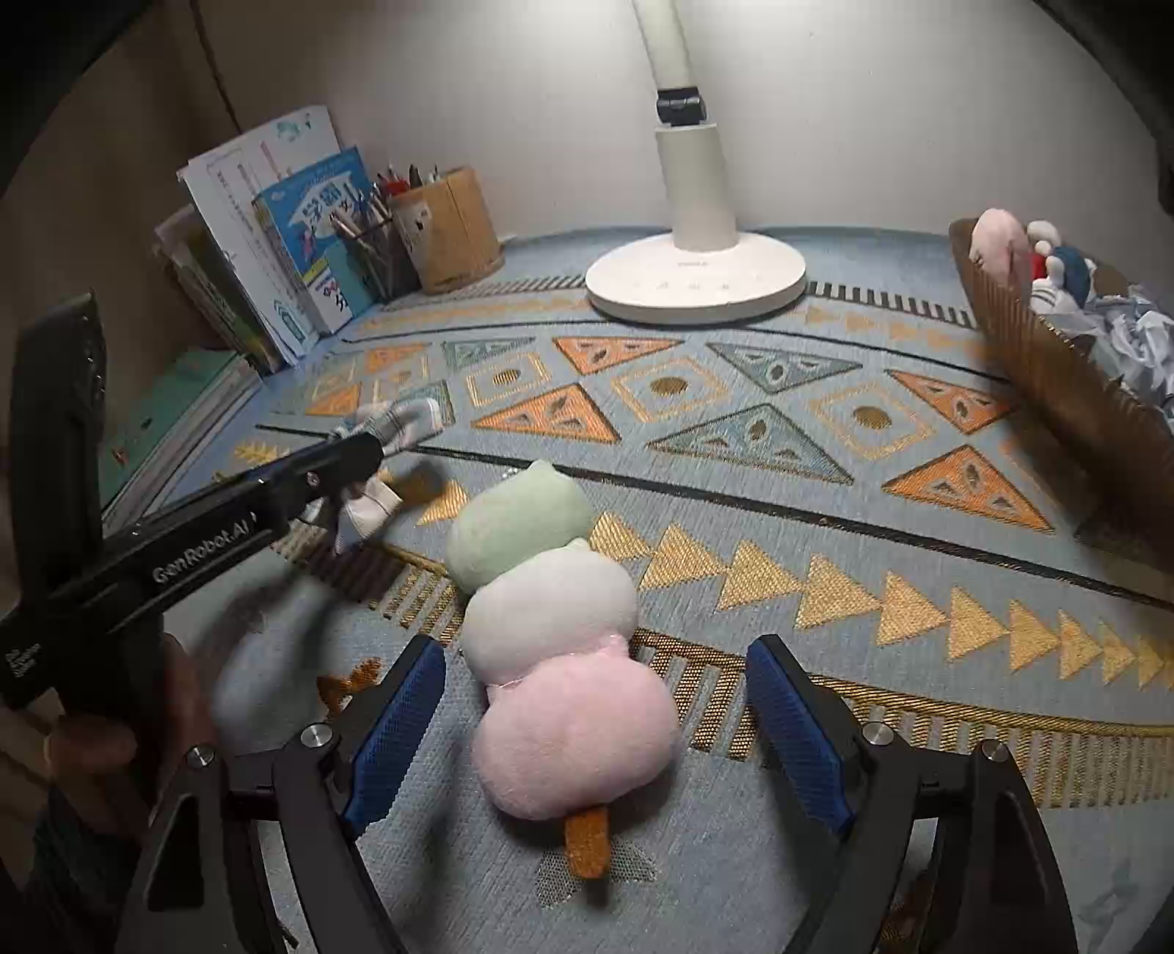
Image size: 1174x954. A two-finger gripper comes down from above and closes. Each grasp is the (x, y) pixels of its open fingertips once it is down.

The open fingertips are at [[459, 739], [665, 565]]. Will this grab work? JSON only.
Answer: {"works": true}

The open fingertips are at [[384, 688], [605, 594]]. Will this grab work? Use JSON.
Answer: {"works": false, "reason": "finger_hits_object"}

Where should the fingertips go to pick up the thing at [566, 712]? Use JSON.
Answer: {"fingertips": [[461, 758], [707, 674]]}

